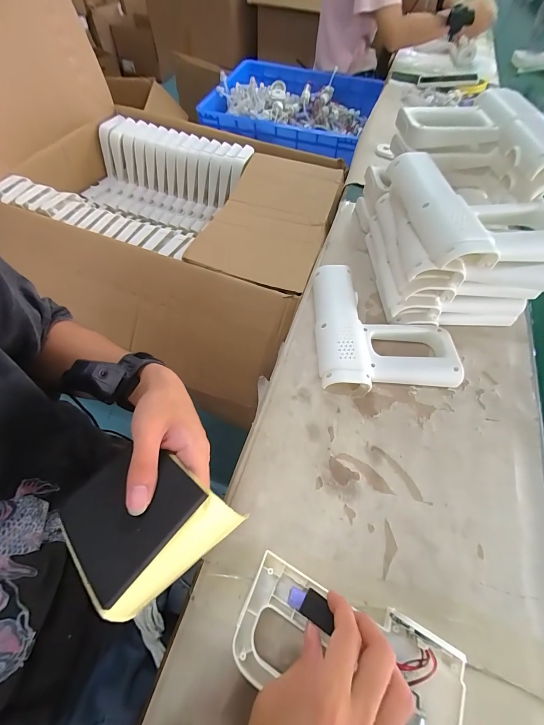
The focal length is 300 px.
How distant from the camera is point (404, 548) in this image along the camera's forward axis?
12.33 inches

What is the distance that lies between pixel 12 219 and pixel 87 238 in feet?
0.530

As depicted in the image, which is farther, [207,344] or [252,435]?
[207,344]

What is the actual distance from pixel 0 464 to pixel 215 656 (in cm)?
27.4

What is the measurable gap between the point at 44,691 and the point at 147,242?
2.029 ft

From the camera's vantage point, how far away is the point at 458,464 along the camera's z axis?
35.6 cm

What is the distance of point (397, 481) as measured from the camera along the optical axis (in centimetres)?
34.7

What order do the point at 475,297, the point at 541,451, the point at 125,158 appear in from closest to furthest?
the point at 541,451
the point at 475,297
the point at 125,158

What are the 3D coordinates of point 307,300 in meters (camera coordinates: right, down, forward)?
(0.056, -0.099, 0.480)

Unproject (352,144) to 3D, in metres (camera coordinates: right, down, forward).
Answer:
(0.228, -0.614, 0.854)

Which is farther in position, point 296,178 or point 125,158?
point 125,158

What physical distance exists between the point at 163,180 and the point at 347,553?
94.5 centimetres

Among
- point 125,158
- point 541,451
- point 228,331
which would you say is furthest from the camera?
point 125,158

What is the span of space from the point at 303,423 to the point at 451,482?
179 mm

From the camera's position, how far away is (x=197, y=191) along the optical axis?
2.733 feet

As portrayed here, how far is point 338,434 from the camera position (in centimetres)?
37.3

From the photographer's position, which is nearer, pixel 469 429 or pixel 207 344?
pixel 469 429

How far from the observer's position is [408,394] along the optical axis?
0.402 m

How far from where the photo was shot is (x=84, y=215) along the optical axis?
1.996ft

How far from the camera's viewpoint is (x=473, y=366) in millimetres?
423

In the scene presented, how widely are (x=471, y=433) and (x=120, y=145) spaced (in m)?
0.977

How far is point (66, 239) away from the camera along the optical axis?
1.847 ft

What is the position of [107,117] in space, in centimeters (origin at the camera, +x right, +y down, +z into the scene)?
(-41.8, -62.0, 76.8)
